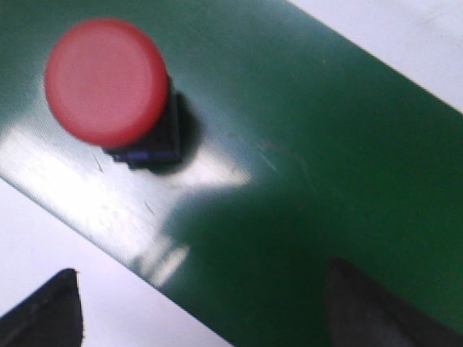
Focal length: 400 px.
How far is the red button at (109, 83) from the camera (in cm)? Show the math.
Actual size ≈ 3.4 cm
Endpoints: (54, 47), (159, 117)
Size in pixels = √((159 - 54)² + (117 - 47)²) = 126 px
Depth = focal length × actual size / size in pixels = 400 × 3.4 / 126 = 10.8 cm
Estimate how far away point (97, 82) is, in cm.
10.8
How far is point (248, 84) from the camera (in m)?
0.197
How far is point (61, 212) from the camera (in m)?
0.201
